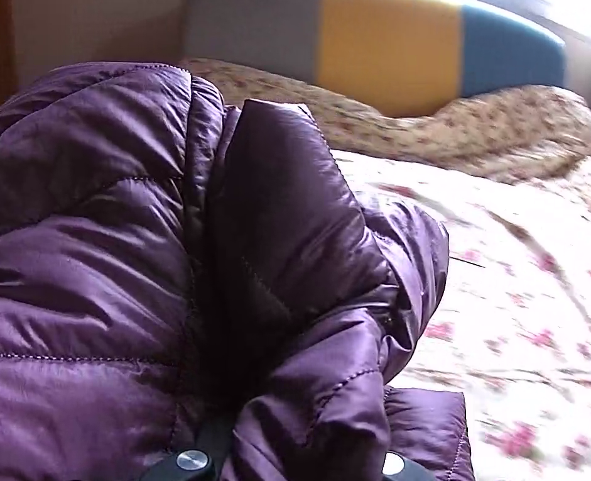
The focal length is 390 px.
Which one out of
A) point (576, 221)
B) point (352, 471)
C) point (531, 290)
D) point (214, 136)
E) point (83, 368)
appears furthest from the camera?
point (576, 221)

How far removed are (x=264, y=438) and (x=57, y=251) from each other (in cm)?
9.0

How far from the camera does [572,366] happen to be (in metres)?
0.245

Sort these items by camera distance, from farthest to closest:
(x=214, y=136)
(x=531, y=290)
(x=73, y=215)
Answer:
(x=531, y=290)
(x=214, y=136)
(x=73, y=215)

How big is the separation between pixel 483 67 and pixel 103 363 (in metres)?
1.132

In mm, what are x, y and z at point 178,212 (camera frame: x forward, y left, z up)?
(135, 42, 11)

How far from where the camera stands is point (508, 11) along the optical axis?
1.055m

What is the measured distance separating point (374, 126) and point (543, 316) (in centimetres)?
71.0

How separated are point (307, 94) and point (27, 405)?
37.39 inches

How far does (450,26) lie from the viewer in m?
0.888

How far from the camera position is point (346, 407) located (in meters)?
0.072

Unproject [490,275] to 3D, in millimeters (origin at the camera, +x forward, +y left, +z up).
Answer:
(341, -189, -29)

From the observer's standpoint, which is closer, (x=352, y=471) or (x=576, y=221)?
(x=352, y=471)

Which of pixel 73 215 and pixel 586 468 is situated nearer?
pixel 73 215

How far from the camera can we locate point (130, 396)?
0.093m

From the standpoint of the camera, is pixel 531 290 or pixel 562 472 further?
pixel 531 290

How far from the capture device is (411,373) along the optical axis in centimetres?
24.1

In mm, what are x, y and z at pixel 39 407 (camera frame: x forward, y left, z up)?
(79, 68, -42)

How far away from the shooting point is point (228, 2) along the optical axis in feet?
3.013

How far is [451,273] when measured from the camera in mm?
339

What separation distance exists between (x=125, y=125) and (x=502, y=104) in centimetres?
106.0

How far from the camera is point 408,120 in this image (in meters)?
0.896

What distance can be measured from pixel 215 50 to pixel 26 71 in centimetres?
106.1
